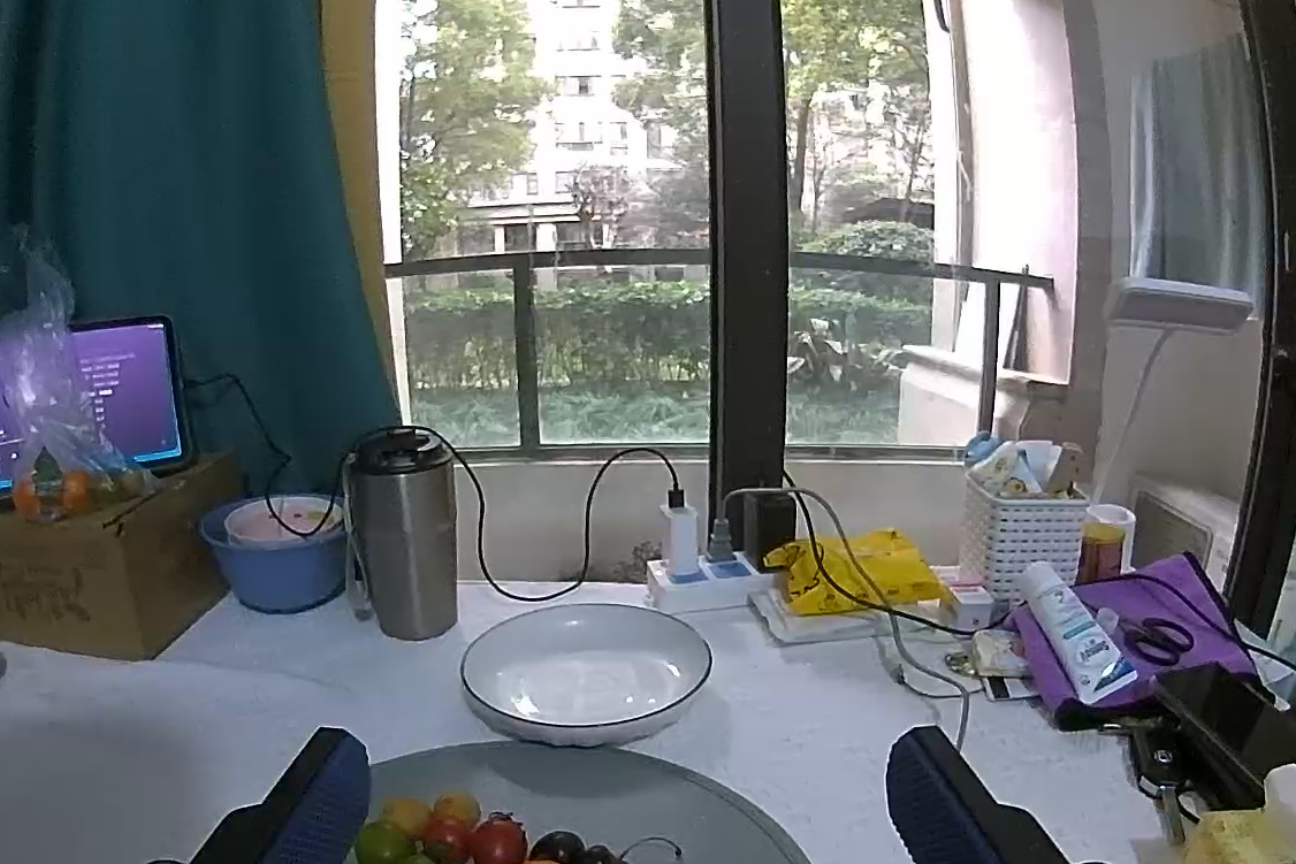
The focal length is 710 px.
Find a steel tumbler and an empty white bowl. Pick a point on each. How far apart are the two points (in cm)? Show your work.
Steel tumbler: at (404, 533), depth ≈ 54.9 cm
Empty white bowl: at (587, 670), depth ≈ 52.7 cm
Gap across the image ≈ 18.0 cm
Depth gap = 54.9 − 52.7 = 2.2 cm
Straight-line distance = √(gap across the image² + depth gap²) = √(18.0² + 2.2²) = 18.1 cm
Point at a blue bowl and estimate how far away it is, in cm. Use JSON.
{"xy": [279, 553], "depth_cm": 56.7}
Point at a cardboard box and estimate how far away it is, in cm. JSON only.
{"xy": [90, 566], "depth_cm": 47.1}
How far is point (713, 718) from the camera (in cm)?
47.0
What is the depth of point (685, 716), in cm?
47.4
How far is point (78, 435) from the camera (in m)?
0.485
